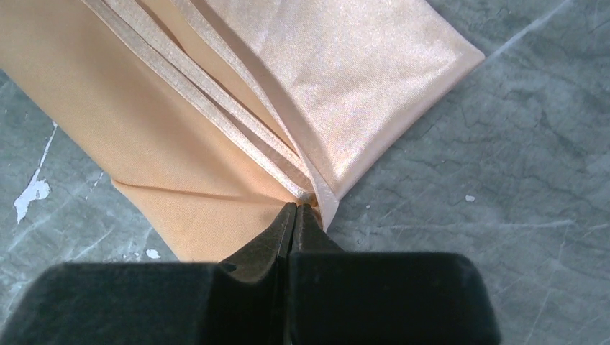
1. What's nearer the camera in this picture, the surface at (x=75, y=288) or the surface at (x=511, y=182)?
surface at (x=75, y=288)
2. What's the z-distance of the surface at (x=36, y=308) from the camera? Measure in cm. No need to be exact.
3
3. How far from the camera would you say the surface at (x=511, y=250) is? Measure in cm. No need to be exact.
15
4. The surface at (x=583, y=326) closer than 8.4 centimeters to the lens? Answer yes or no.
no
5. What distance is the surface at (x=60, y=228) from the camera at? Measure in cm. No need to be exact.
18
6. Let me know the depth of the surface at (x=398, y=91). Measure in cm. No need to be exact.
14
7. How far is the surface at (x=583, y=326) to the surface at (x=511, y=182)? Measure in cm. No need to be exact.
8
